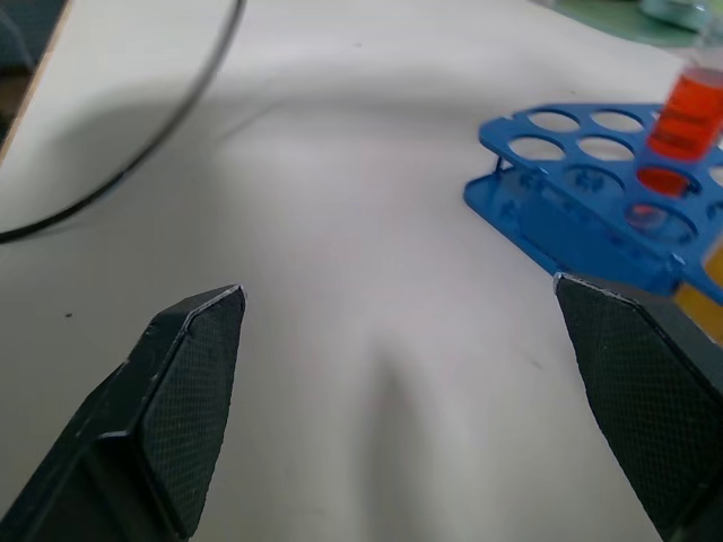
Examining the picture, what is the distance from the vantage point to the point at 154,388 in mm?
61

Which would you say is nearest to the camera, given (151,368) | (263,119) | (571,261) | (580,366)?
(151,368)

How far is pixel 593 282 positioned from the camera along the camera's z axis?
88mm

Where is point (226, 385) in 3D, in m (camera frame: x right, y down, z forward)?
(-0.025, 0.023, 0.087)

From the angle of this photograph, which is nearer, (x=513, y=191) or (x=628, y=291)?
(x=628, y=291)

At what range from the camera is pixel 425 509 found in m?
0.141

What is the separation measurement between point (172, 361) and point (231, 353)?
0.026 metres

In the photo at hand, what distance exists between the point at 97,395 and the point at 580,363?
0.087 meters

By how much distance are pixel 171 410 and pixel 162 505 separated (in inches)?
0.51

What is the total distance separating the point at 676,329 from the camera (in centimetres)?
6.8

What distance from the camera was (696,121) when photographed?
21.2 cm

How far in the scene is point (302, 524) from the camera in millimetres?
135

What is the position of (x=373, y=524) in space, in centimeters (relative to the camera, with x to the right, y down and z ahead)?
(0.6, 7.9, 13.7)

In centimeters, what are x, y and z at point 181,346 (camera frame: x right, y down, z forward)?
(-2.7, 1.2, 6.8)

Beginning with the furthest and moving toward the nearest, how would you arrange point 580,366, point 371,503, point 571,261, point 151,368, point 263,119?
point 263,119
point 571,261
point 371,503
point 580,366
point 151,368

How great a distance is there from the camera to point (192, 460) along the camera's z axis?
6.9 centimetres

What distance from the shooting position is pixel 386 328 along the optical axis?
0.637 feet

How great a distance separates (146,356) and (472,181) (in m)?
0.231

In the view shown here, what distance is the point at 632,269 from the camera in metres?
0.187

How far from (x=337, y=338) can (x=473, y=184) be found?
0.437 ft

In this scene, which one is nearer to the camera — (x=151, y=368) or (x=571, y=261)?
(x=151, y=368)

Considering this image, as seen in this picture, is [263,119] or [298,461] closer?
[298,461]
